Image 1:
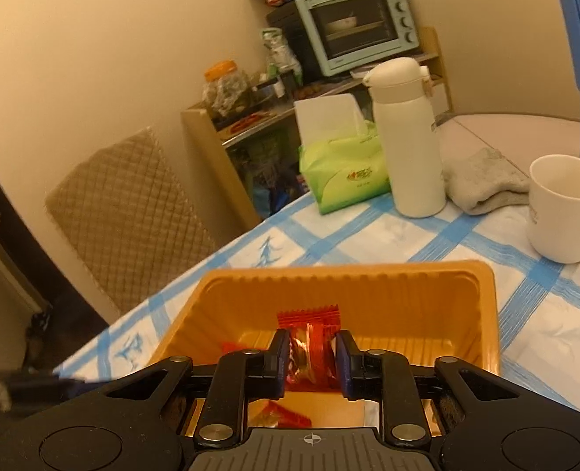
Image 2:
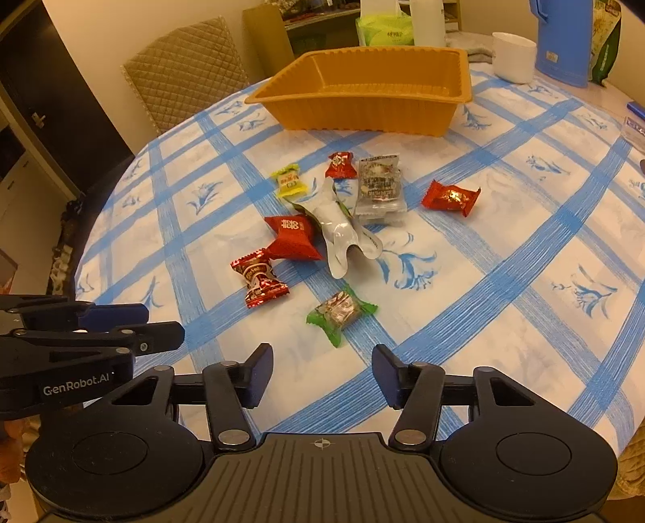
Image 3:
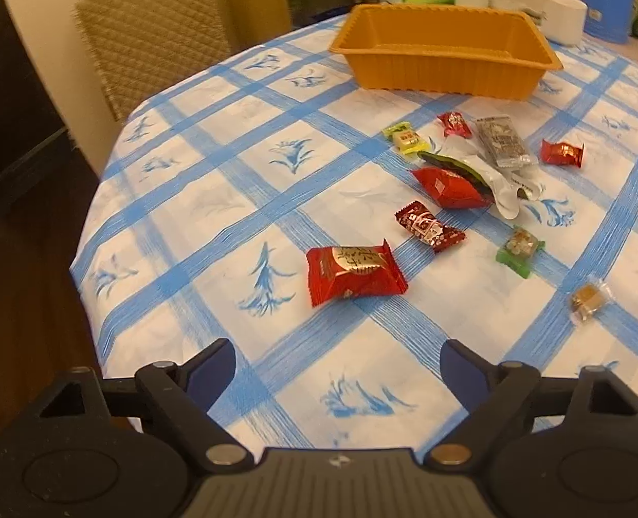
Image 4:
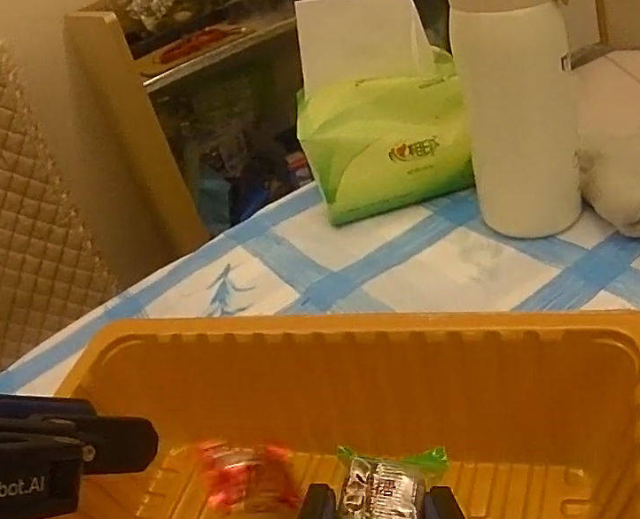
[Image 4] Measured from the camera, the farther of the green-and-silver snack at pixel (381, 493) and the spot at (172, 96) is the spot at (172, 96).
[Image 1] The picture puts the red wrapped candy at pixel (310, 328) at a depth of 13.7 cm.
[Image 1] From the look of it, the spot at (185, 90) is 107.5 cm from the camera.
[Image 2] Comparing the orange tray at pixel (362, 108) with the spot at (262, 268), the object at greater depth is the orange tray at pixel (362, 108).
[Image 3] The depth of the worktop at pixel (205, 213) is 35.8 cm.
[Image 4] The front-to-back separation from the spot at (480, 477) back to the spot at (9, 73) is 65.6 cm.
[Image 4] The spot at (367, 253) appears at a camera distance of 44.2 cm.
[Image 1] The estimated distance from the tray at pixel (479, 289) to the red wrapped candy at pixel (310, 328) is 13.5 cm.
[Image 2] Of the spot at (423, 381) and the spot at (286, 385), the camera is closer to the spot at (423, 381).
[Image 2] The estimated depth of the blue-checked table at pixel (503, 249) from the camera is 21.6 cm.
